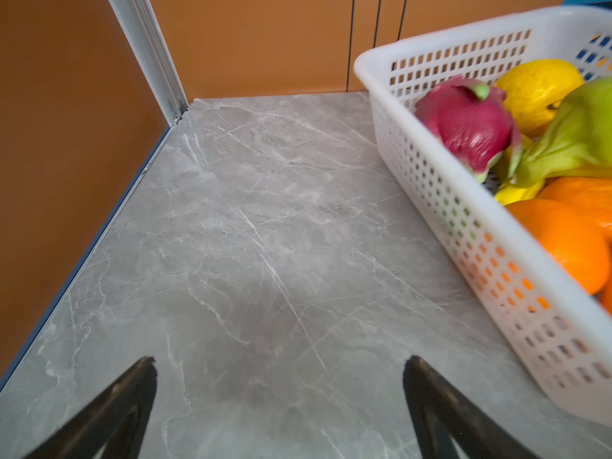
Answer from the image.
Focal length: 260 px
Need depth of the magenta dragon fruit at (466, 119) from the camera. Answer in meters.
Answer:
0.247 m
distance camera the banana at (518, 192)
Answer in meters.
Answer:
0.250 m
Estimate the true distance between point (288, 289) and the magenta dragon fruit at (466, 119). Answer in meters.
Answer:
0.217 m
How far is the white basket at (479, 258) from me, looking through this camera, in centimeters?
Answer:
20.0 cm
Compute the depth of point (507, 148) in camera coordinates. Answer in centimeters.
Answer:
25.1 cm
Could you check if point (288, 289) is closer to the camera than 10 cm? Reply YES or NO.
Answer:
NO
